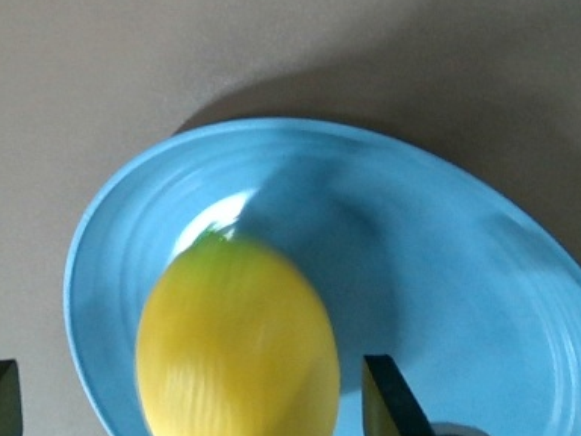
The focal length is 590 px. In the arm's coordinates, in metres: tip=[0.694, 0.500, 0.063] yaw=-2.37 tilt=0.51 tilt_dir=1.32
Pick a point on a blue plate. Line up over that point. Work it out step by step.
Blue plate: at (431, 271)
Spot straight below the gripper: (193, 365)
Offset right in the image ≈ 0.056 m
Offset up in the image ≈ 0.011 m
Image right, in the arm's axes = (cos(yaw), sin(yaw)) = (cos(-2.37), sin(-2.37)) = (-0.717, -0.697)
Image up, in the arm's axes = (-sin(yaw), cos(yaw)) = (0.697, -0.717)
Move = offset right * image right + offset up * image up = 0.056 * (-0.717, -0.697) + 0.011 * (0.697, -0.717) = (-0.032, -0.047) m
Target = tip + move = (0.694, 0.500) + (-0.032, -0.047) = (0.662, 0.453) m
Distance to move = sqrt((-0.032)^2 + (-0.047)^2) = 0.057 m
Lined up to begin with (within 0.02 m)? 0.057 >= 0.02, so no
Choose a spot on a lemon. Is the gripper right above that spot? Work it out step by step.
Lemon: at (236, 365)
Spot straight below the gripper: (193, 365)
Offset right in the image ≈ 0.012 m
Offset up in the image ≈ 0.002 m
Image right, in the arm's axes = (cos(yaw), sin(yaw)) = (cos(-2.37), sin(-2.37)) = (-0.717, -0.697)
Image up, in the arm's axes = (-sin(yaw), cos(yaw)) = (0.697, -0.717)
Move = offset right * image right + offset up * image up = 0.012 * (-0.717, -0.697) + 0.002 * (0.697, -0.717) = (-0.007, -0.010) m
Target = tip + move = (0.694, 0.500) + (-0.007, -0.010) = (0.687, 0.490) m
Distance to move = sqrt((-0.007)^2 + (-0.010)^2) = 0.012 m
Lined up (within 0.02 m)? 0.012 < 0.02, so yes
